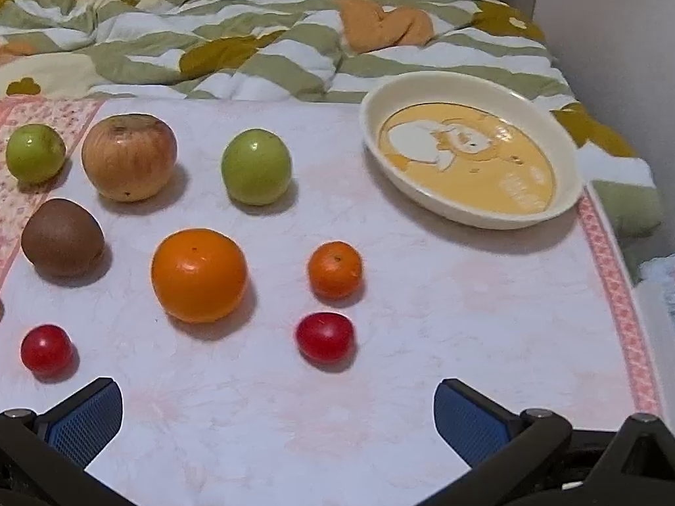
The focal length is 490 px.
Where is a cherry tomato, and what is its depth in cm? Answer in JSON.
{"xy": [324, 335], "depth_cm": 27.8}
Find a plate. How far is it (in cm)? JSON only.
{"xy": [411, 89], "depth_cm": 43.4}
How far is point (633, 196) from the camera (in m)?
0.525
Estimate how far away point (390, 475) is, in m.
0.247
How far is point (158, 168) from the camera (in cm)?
34.4
